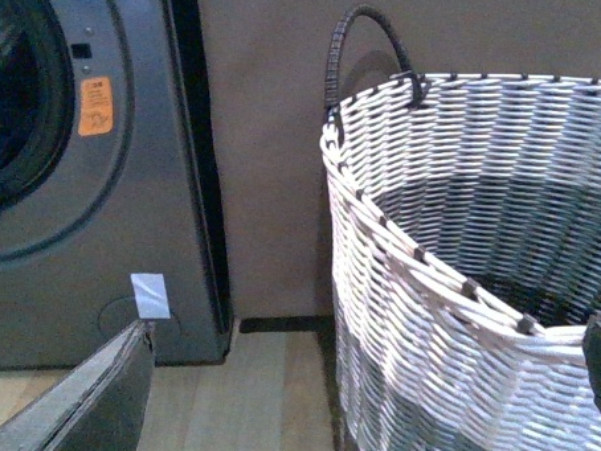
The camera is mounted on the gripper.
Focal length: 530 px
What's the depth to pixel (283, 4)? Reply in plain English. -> Looks like 49.8cm.
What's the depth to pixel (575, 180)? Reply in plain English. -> Looks like 57.4cm.
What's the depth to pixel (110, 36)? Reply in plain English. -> Looks like 52.7cm.
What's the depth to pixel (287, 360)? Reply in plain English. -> Looks like 78.8cm.
